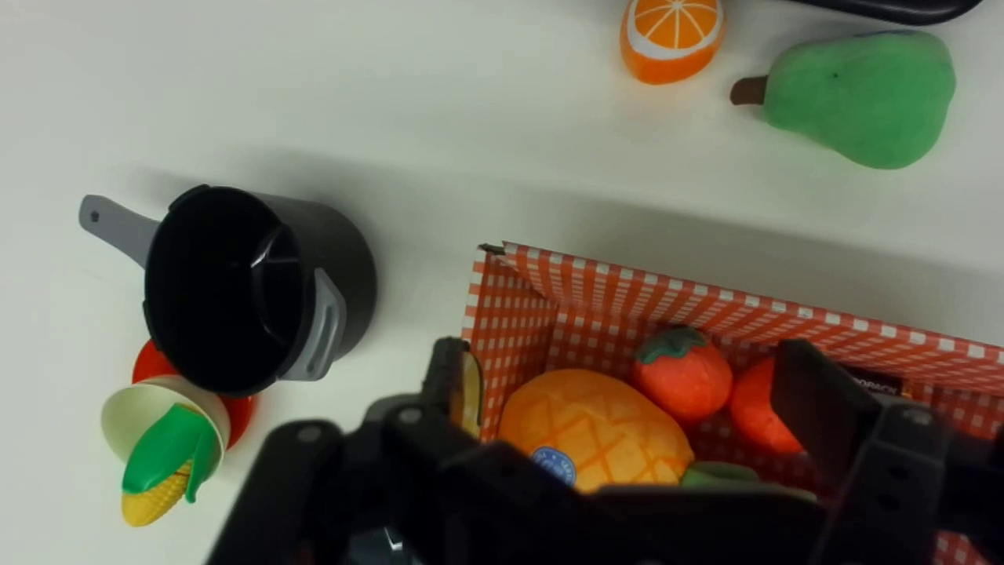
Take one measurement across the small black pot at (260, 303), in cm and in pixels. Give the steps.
Physical size ≈ 11.3 cm
Edges: (222, 186), (240, 395)
Apparent size = √((240 - 222)² + (395 - 186)²) = 210 px
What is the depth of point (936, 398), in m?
0.31
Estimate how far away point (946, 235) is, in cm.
31.5
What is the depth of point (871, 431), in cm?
11.1
